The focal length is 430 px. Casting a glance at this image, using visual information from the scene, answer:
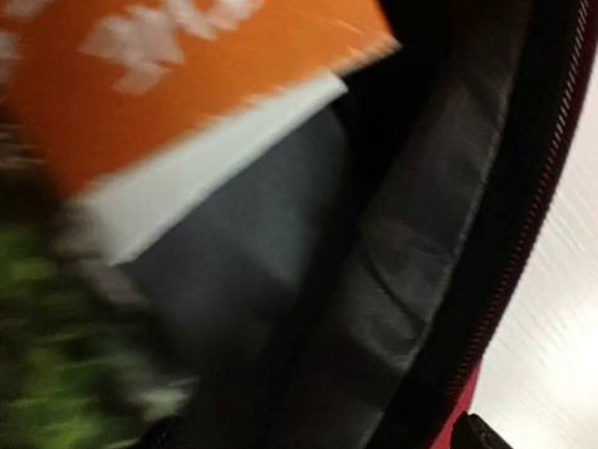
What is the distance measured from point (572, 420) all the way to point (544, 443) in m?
0.018

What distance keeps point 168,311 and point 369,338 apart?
60mm

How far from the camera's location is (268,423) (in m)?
0.129

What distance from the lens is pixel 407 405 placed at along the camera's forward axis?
0.094 metres

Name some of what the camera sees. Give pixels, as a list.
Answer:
- orange box (173, 38)

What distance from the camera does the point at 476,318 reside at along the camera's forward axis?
0.085m

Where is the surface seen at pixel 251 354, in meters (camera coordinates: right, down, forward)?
(-0.015, 0.040, 0.128)

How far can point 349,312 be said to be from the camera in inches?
4.05

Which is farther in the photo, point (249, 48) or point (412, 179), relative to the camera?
point (412, 179)

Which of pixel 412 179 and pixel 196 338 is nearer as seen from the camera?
pixel 412 179

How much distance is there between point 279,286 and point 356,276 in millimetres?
31

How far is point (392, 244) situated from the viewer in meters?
0.096

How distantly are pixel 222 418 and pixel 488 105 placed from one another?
11.9 centimetres

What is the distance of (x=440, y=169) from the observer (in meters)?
0.088

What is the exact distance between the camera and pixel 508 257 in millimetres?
81

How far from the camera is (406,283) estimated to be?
0.308ft

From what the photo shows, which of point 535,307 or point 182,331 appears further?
point 535,307

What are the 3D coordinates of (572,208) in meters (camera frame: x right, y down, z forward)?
(0.107, -0.006, 0.145)
